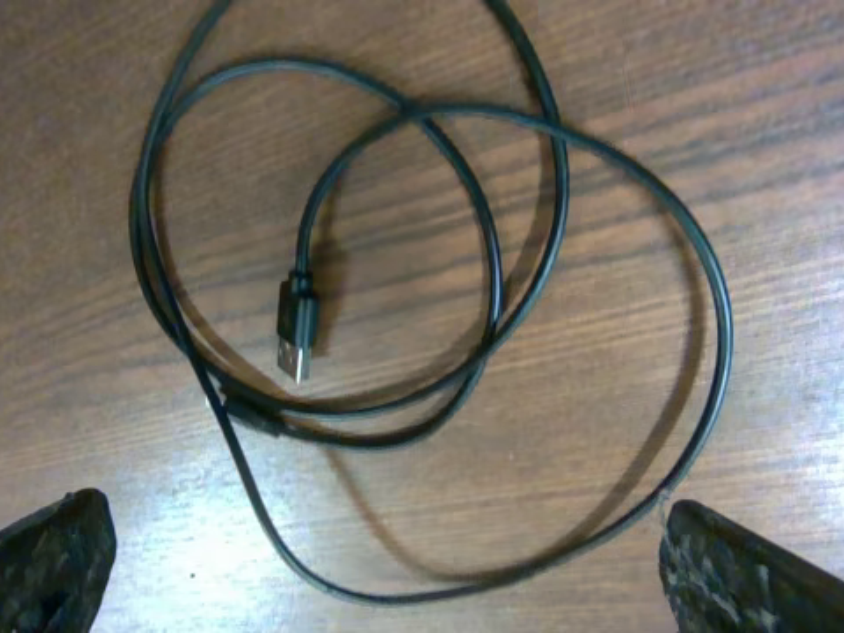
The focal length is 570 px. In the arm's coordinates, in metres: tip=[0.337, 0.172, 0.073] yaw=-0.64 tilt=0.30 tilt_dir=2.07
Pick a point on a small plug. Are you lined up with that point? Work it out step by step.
Small plug: pixel (298, 313)
Going straight down, the gripper lands at: (467, 357)
Offset right in the image ≈ -0.051 m
Offset up in the image ≈ 0.011 m
Image right, in the arm's axes = (cos(yaw), sin(yaw)) = (cos(-0.64), sin(-0.64)) = (0.802, -0.597)
Image up, in the arm's axes = (-sin(yaw), cos(yaw)) = (0.597, 0.802)
Move = offset right × image right + offset up × image up = -0.051 × (0.802, -0.597) + 0.011 × (0.597, 0.802) = (-0.034, 0.039) m
Goal = tip + move = (0.337, 0.172) + (-0.034, 0.039) = (0.303, 0.211) m
Distance to move = √((-0.034)² + 0.039²) = 0.052 m
Lined up (within 0.02 m)? 0.052 ≥ 0.02, so no
